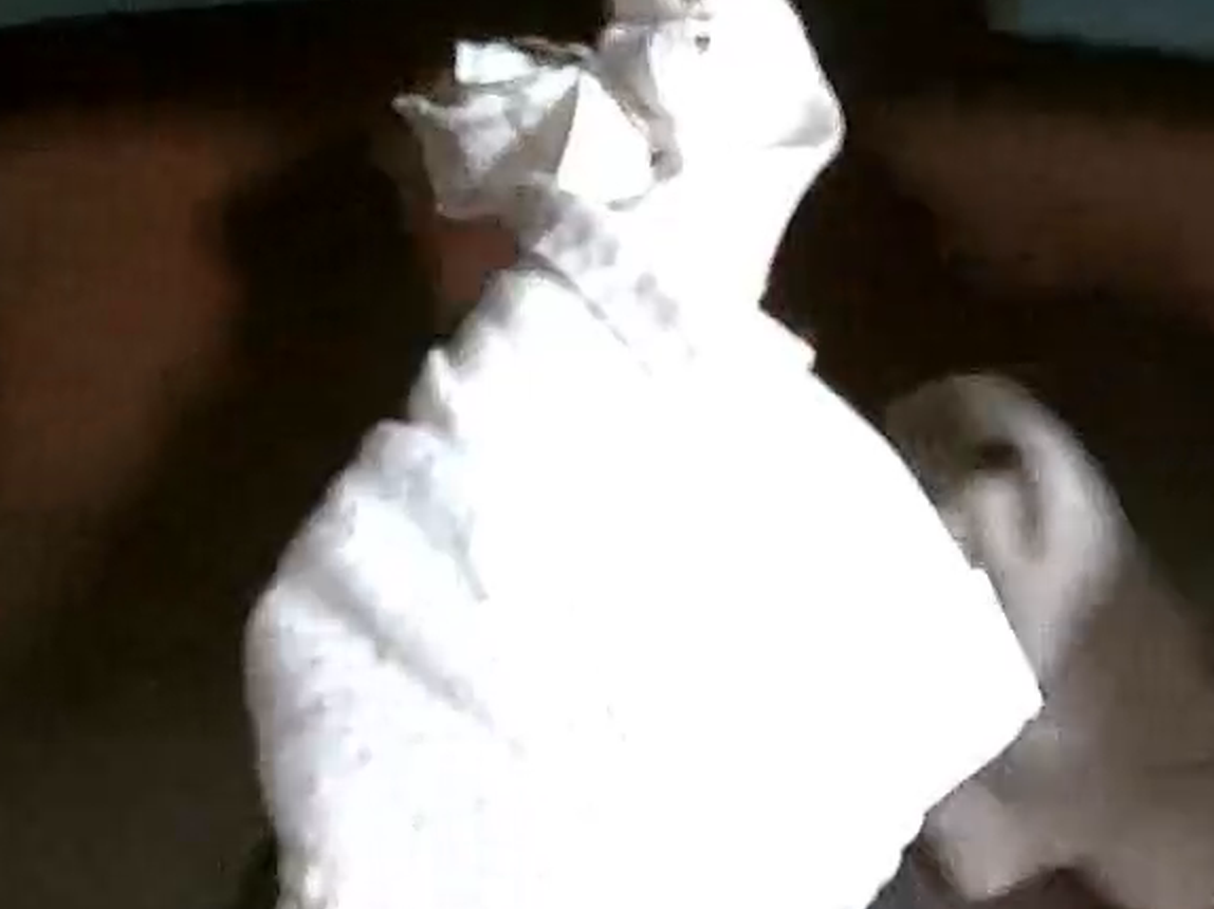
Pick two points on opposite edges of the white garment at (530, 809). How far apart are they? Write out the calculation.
True span ~ 5.2 cm
Endpoints: (264, 797), (921, 828)
Span in pixels = sqrt((921 - 264)**2 + (828 - 797)**2) = 658 px
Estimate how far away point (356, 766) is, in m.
0.09
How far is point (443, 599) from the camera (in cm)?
9.8
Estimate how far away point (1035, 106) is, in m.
0.27
